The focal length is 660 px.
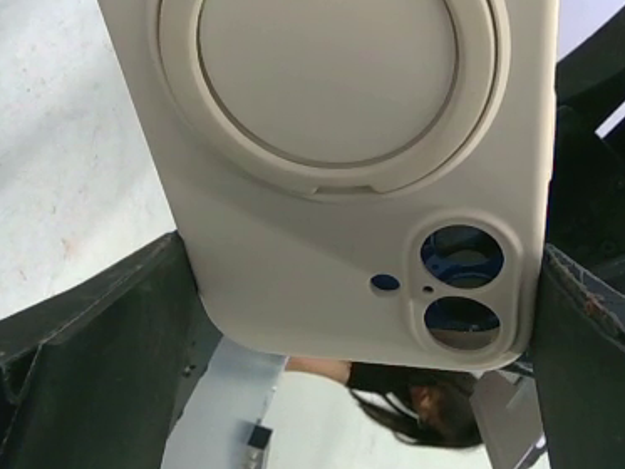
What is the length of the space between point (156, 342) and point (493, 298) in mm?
64

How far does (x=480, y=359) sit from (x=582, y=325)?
3.8 centimetres

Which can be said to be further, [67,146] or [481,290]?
[67,146]

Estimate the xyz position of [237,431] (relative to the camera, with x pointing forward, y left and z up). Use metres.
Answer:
(0.800, 0.085, -0.228)

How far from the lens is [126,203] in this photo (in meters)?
0.302

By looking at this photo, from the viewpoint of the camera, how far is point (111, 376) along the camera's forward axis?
0.108 meters

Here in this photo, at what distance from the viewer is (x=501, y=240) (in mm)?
119

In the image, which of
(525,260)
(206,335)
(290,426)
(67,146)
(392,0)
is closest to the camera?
(392,0)

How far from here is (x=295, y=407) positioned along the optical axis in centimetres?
265.4

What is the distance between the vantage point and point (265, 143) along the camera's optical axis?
116 millimetres

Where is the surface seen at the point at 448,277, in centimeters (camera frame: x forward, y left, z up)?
(12.7, -2.6, -0.8)

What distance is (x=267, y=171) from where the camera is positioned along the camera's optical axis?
0.118 meters

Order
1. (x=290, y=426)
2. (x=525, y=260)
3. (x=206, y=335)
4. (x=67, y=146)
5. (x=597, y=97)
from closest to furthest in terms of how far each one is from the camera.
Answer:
(x=525, y=260)
(x=597, y=97)
(x=67, y=146)
(x=206, y=335)
(x=290, y=426)

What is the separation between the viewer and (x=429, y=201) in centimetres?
11.7

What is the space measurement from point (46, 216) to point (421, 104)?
0.579 feet

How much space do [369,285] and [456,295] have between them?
0.018m

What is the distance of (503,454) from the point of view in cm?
84.3

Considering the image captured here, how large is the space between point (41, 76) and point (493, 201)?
0.157 metres

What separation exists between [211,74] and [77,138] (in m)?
0.152

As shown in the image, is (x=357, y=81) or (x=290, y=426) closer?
(x=357, y=81)

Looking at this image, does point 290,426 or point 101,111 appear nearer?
point 101,111

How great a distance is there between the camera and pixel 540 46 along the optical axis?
95 millimetres

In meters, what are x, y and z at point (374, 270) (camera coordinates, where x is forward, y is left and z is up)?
(0.132, -0.012, -0.007)
